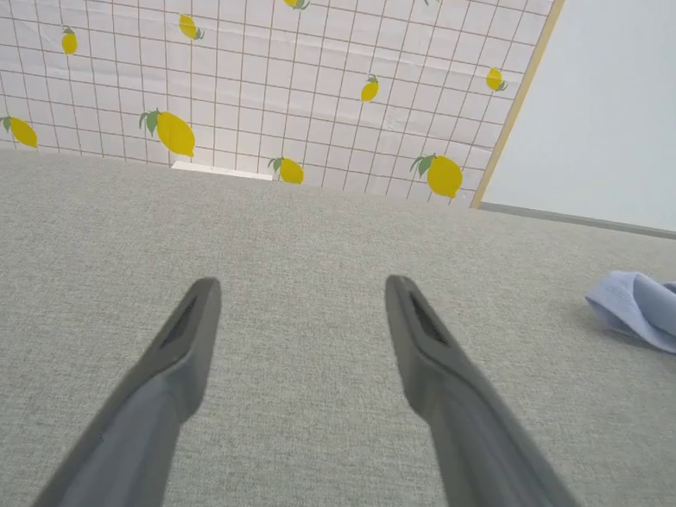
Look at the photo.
| the surface at x=40, y=468 camera range | 5.8 in |
| distance camera to the surface at x=104, y=32 | 28.6 in |
| the lemon-patterned sheet at x=221, y=60 depth beyond the surface at x=351, y=467 | 23.4 in |
| the surface at x=594, y=481 depth from viewpoint | 7.8 in |
| estimated 3D distance, the surface at x=594, y=481 to the lemon-patterned sheet at x=221, y=60 | 31.9 in |
| camera-to-surface at x=175, y=54 distance | 29.9 in |
| lens-to-surface at x=396, y=53 distance | 31.0 in |
| depth reading for the surface at x=227, y=35 | 29.5 in |
